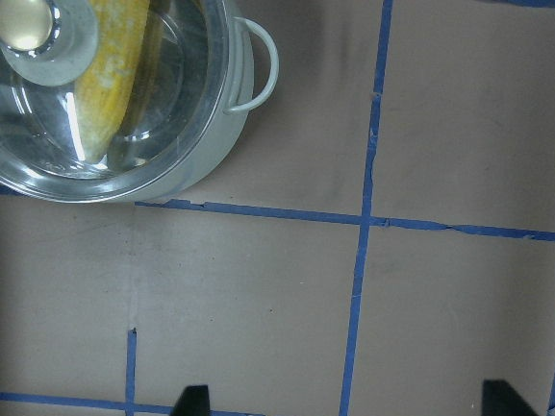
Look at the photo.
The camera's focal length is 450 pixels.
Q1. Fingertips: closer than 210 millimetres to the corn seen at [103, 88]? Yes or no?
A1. no

